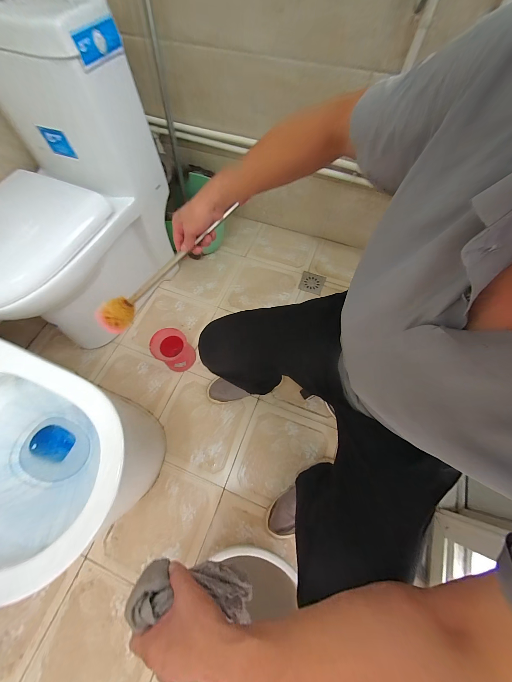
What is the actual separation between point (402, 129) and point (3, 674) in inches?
53.26

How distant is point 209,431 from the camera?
820 mm

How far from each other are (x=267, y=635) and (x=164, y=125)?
1423 mm

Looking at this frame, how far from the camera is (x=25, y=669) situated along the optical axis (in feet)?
1.94

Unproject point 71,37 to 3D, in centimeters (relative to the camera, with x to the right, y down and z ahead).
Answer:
(-34.8, -57.4, 45.2)

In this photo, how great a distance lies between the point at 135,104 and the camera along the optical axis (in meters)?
0.59

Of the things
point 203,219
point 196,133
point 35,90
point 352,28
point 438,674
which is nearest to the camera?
point 438,674

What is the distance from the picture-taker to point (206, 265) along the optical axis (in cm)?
111.1

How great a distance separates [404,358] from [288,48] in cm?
91.6

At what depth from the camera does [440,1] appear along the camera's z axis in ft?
1.68

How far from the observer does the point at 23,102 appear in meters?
0.57

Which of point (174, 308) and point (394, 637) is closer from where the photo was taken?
point (394, 637)

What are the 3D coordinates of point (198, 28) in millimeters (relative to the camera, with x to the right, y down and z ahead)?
(-169, -923, 705)

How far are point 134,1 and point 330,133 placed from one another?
0.87m

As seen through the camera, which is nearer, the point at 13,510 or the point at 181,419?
the point at 13,510

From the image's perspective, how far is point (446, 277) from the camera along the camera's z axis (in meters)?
0.23

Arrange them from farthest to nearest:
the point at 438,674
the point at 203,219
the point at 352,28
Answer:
the point at 352,28
the point at 203,219
the point at 438,674

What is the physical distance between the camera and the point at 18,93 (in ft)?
1.82

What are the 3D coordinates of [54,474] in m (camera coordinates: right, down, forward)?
(-0.496, 0.327, 0.587)

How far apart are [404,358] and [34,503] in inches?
30.58

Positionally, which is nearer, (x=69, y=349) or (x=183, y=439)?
(x=183, y=439)

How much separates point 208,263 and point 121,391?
2.152 ft

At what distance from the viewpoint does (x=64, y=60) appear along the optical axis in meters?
0.47
